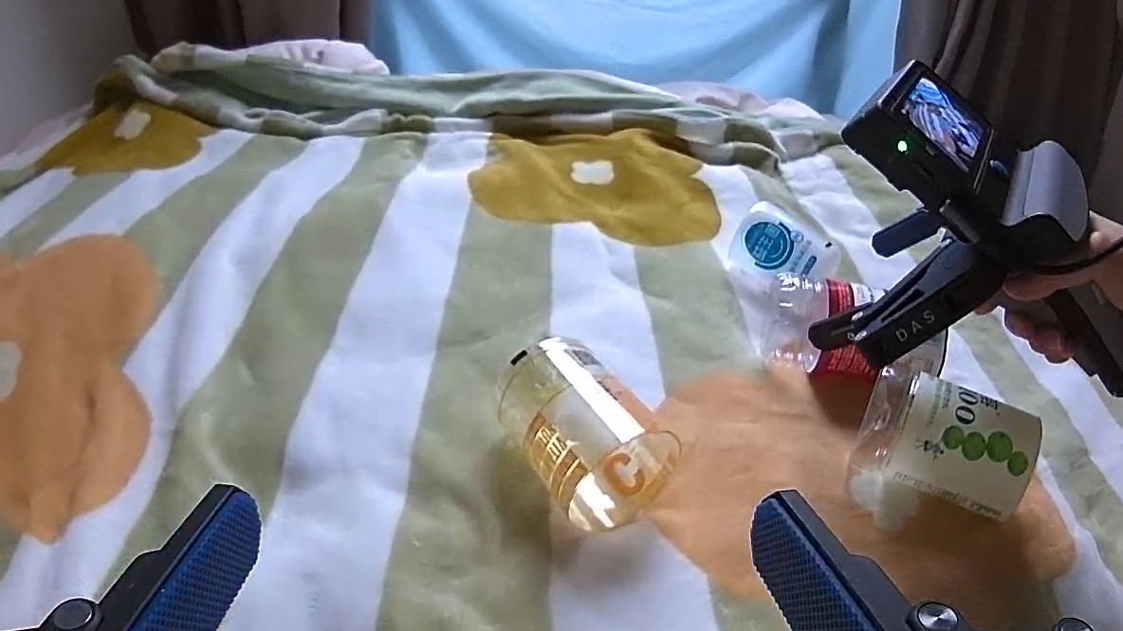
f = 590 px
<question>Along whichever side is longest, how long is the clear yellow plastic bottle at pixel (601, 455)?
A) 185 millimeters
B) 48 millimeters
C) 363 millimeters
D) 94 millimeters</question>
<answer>D</answer>
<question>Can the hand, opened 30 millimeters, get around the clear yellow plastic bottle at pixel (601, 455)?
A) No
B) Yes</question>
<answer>A</answer>
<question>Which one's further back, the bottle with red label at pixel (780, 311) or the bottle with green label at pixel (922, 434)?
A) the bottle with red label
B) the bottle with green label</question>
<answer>A</answer>
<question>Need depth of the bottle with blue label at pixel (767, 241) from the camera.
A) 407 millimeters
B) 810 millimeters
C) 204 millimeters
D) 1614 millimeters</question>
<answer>A</answer>
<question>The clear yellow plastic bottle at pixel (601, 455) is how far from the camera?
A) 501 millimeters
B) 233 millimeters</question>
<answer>B</answer>
